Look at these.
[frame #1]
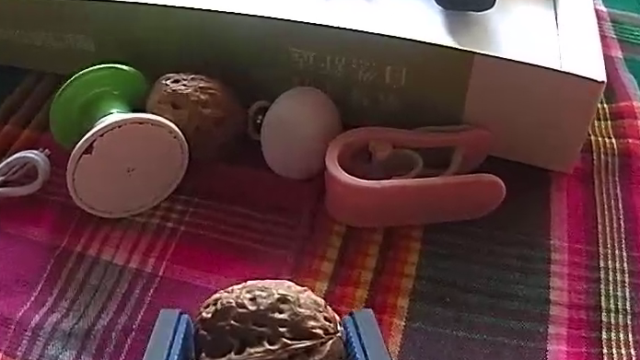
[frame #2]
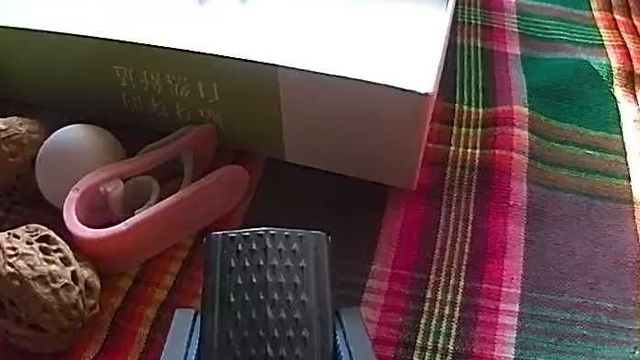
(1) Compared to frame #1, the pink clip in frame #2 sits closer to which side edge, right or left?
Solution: Left.
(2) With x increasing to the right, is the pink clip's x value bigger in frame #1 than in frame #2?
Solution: Yes.
